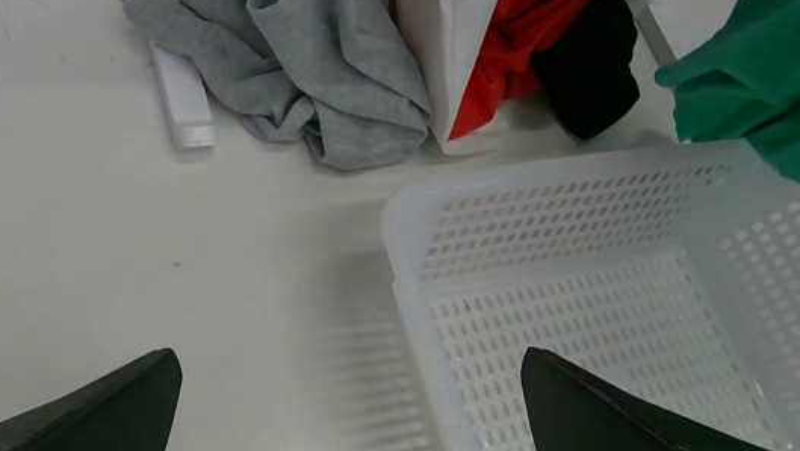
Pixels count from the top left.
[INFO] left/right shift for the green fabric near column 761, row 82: Right 10 in
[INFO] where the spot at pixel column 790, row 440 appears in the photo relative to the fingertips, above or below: Below
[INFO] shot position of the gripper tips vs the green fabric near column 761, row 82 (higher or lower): Lower
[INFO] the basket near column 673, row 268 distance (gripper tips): 17 in
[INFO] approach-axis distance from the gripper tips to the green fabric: 10 in
